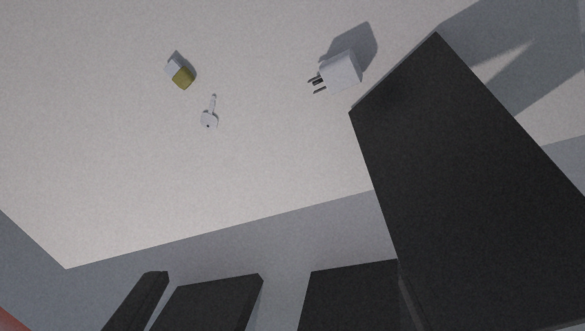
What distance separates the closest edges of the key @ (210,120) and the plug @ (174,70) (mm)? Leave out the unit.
27
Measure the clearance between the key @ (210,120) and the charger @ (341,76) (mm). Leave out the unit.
123
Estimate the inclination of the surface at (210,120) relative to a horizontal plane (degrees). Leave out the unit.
0
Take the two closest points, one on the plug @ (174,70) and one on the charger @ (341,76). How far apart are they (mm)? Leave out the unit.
140
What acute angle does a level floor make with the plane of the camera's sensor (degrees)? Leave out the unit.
35
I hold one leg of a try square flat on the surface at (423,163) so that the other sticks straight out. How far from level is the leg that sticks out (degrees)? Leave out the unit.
25
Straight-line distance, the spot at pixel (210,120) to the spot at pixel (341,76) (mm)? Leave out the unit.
181
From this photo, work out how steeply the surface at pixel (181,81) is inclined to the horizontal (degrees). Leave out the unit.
2
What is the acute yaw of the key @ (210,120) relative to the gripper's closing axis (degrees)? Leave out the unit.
70
